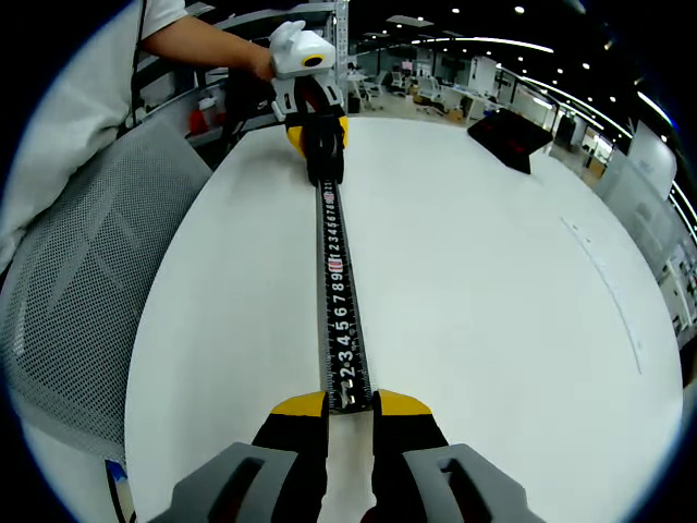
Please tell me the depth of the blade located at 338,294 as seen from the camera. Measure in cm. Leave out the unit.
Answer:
16.1
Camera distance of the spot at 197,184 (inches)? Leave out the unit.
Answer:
11.9
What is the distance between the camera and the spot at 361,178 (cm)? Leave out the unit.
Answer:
28.0
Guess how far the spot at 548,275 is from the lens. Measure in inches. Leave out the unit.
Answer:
7.4
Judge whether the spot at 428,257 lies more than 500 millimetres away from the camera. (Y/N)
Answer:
N
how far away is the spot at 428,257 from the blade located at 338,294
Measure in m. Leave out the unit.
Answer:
0.091
